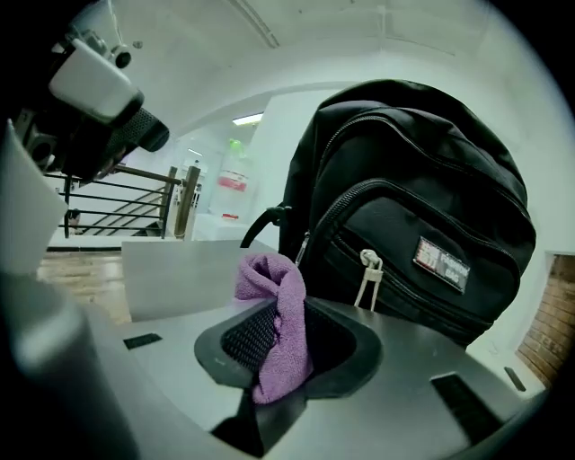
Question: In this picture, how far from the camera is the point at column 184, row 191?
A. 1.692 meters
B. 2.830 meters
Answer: A

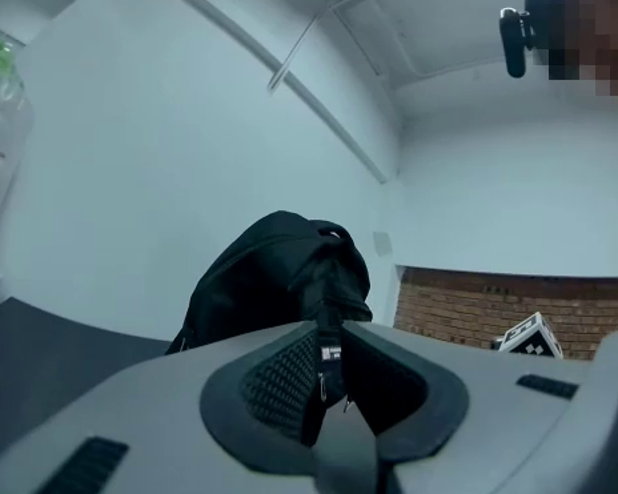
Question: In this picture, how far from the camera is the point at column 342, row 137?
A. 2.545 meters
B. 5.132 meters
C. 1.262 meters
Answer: C

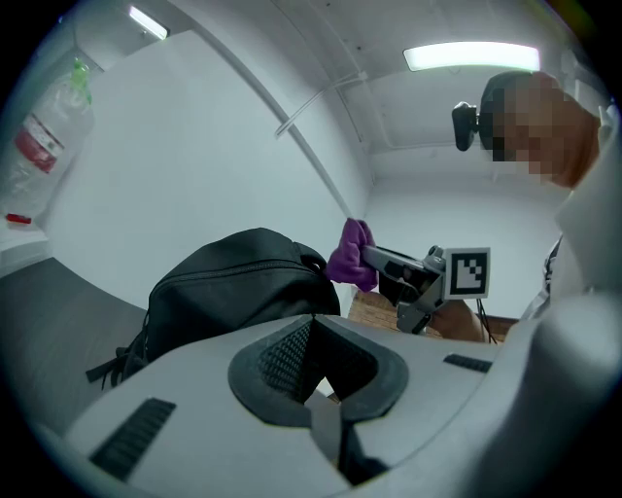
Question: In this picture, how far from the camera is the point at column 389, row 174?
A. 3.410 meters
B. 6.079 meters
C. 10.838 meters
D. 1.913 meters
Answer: D

